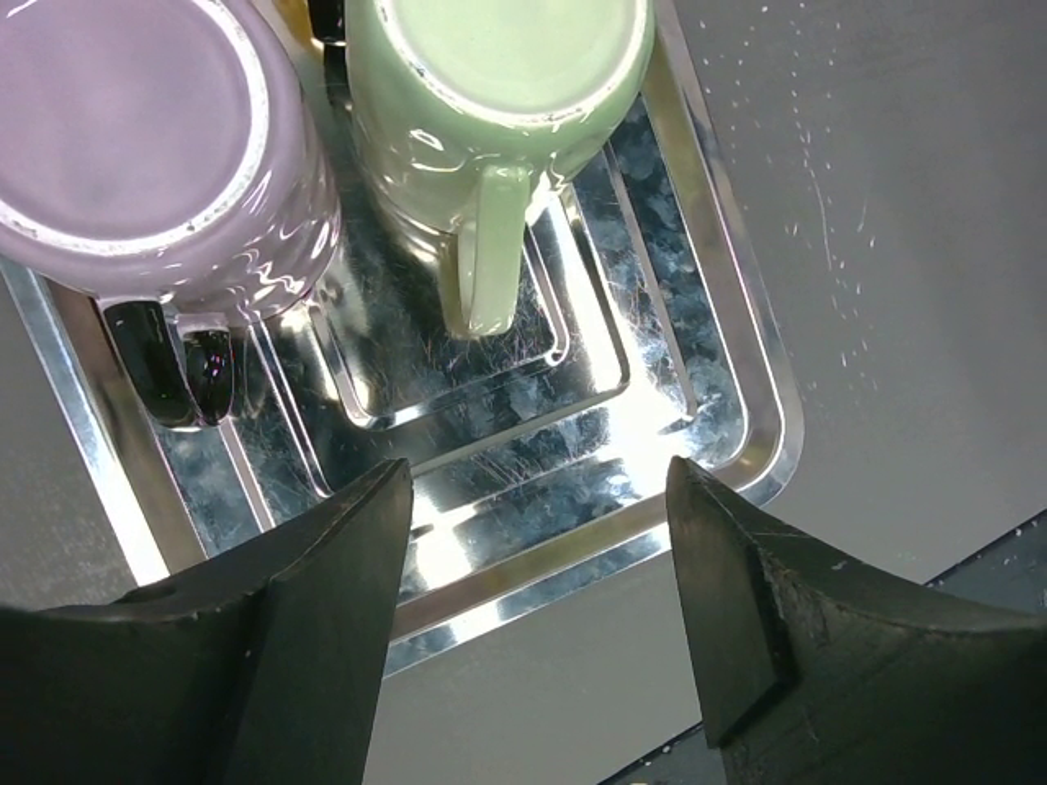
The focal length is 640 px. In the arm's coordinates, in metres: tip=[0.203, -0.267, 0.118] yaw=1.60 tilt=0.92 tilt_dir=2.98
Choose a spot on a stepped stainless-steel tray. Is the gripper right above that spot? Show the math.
Stepped stainless-steel tray: pixel (540, 432)
Spot straight below the gripper: (475, 448)
Offset right in the image ~ 0.026 m
Offset up in the image ~ 0.006 m
Image right, in the arm's axes = (cos(yaw), sin(yaw)) = (cos(1.60), sin(1.60)) = (-0.029, 1.000)
Image up, in the arm's axes = (-sin(yaw), cos(yaw)) = (-1.000, -0.029)
Move = offset right * image right + offset up * image up = 0.026 * (-0.029, 1.000) + 0.006 * (-1.000, -0.029) = (-0.007, 0.026) m
New position = tip + move = (0.203, -0.267) + (-0.007, 0.026) = (0.196, -0.241) m
Length of the move = sqrt((-0.007)**2 + 0.026**2) = 0.027 m
Lined up (within 0.02 m)? 0.027 >= 0.02, so no
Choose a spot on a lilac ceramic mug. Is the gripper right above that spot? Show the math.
Lilac ceramic mug: pixel (169, 188)
Spot straight below the gripper: (475, 448)
Offset right in the image ~ -0.083 m
Offset up in the image ~ 0.066 m
Image right, in the arm's axes = (cos(yaw), sin(yaw)) = (cos(1.60), sin(1.60)) = (-0.029, 1.000)
Image up, in the arm's axes = (-sin(yaw), cos(yaw)) = (-1.000, -0.029)
Move = offset right * image right + offset up * image up = -0.083 * (-0.029, 1.000) + 0.066 * (-1.000, -0.029) = (-0.064, -0.085) m
New position = tip + move = (0.203, -0.267) + (-0.064, -0.085) = (0.139, -0.352) m
Length of the move = sqrt((-0.064)**2 + (-0.085)**2) = 0.106 m
Lined up (within 0.02 m)? 0.106 >= 0.02, so no
